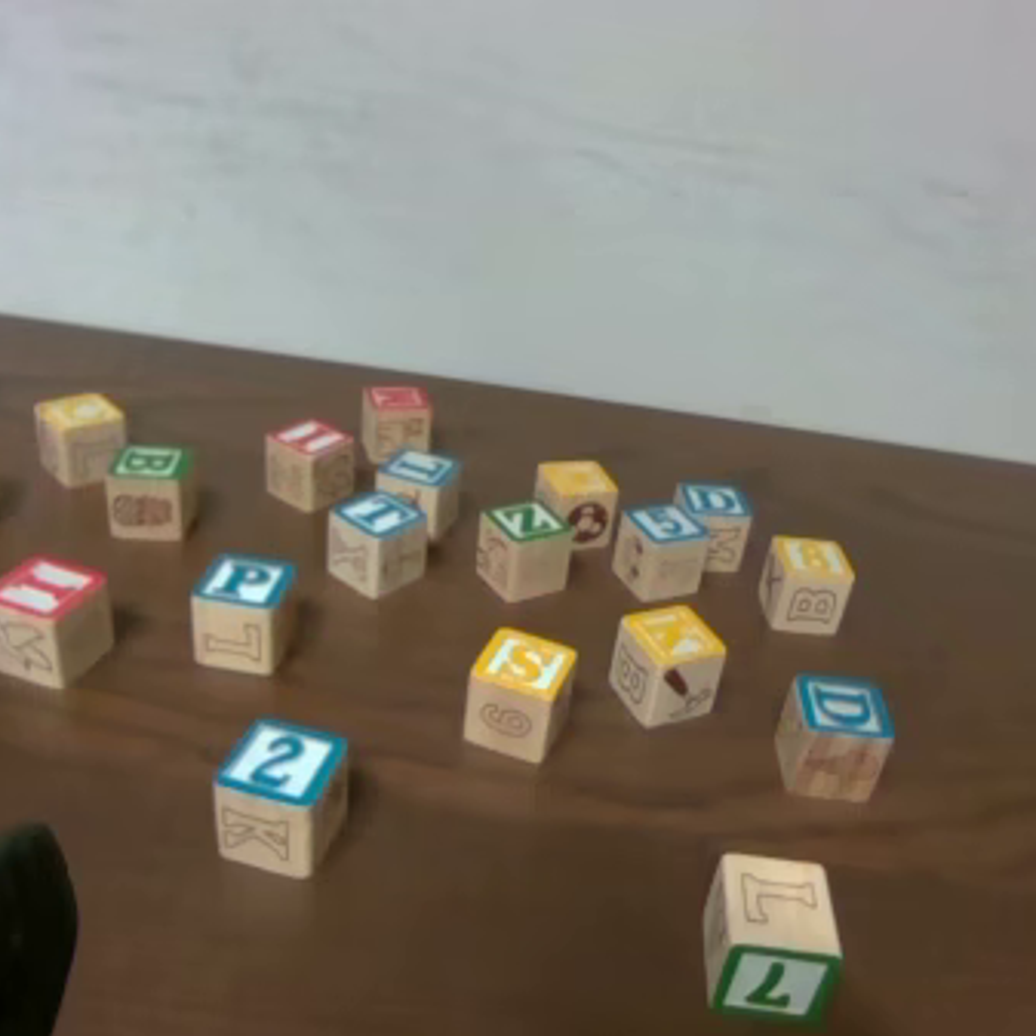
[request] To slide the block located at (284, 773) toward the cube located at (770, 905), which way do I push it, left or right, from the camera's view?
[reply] right
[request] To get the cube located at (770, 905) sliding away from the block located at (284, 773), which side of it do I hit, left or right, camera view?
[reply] left
